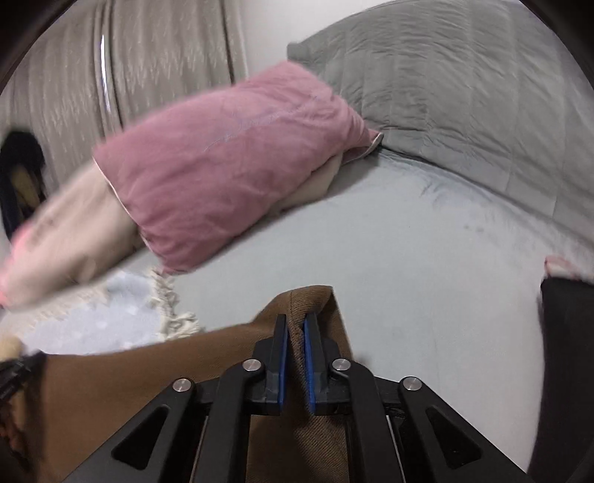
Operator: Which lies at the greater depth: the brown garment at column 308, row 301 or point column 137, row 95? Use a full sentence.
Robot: Looking at the brown garment at column 308, row 301 and point column 137, row 95, the one further back is point column 137, row 95.
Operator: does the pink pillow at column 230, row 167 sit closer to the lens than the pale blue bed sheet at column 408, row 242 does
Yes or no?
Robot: No.
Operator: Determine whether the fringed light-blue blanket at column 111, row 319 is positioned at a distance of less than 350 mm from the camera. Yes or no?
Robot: Yes.
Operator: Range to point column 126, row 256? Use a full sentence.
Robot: Seen from the camera, point column 126, row 256 lies at a depth of 390 mm.
